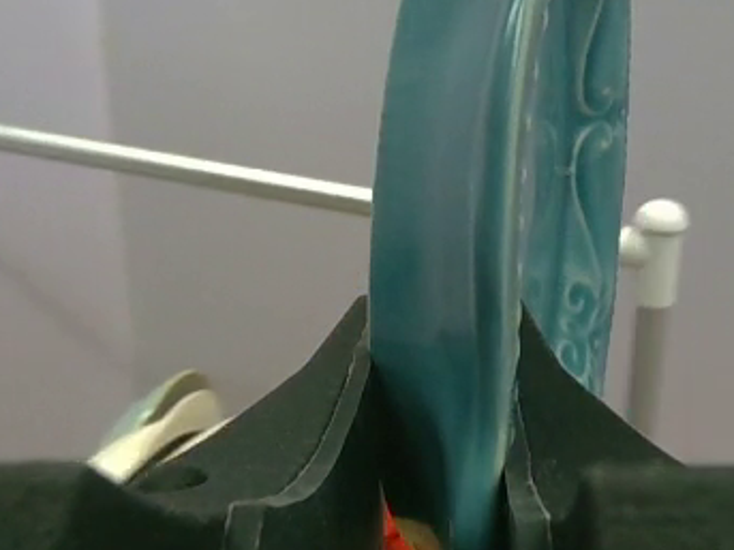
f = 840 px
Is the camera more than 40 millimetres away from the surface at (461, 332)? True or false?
True.
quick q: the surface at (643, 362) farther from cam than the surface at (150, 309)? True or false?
False.
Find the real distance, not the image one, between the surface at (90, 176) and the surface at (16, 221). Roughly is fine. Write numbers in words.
One hundred millimetres.
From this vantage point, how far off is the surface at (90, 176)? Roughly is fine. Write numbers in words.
Nine hundred seventy-six millimetres.
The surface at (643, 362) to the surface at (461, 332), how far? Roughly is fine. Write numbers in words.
Four hundred sixty-five millimetres.
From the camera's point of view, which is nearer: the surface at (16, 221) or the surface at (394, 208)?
The surface at (394, 208).
